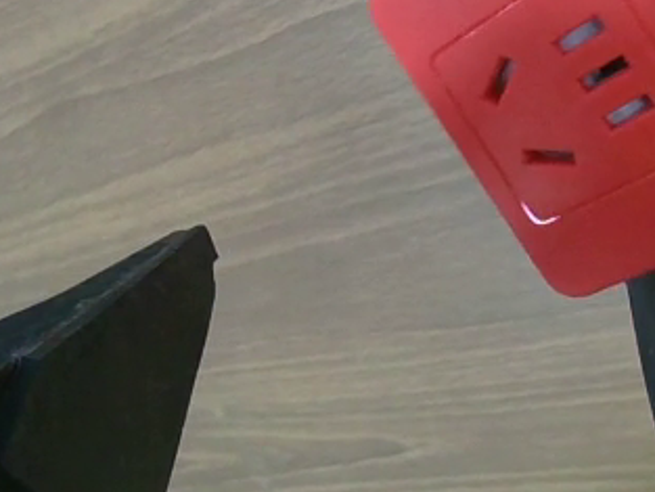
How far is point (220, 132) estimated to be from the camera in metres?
0.273

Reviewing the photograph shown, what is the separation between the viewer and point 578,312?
0.231m

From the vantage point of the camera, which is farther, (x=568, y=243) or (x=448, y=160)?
(x=448, y=160)

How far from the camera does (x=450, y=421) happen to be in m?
0.278

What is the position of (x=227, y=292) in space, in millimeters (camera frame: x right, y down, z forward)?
(-35, 16, 307)

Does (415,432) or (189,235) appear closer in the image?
(189,235)

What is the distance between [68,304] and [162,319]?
0.88 inches

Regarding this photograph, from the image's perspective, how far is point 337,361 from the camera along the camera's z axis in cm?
29.4

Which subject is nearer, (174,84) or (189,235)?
(189,235)

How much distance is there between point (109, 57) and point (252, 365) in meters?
0.122

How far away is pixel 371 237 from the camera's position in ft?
0.852

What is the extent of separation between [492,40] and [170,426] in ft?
0.266

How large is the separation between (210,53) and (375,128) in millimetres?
60

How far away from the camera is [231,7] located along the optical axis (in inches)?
9.72

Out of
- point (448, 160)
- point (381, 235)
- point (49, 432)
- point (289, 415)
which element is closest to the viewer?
point (49, 432)

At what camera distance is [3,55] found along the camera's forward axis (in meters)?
0.312

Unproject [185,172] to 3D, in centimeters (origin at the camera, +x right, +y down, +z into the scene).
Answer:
(-4.8, -2.6, 29.0)

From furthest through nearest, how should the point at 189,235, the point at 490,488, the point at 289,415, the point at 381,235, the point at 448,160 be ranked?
the point at 289,415, the point at 490,488, the point at 381,235, the point at 448,160, the point at 189,235

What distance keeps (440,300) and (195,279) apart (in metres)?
0.122

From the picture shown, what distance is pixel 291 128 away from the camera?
25.6cm

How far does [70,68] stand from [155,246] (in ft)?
0.581

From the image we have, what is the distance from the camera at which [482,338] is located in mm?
255

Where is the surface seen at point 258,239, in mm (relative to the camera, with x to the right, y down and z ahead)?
(-23, -3, 287)
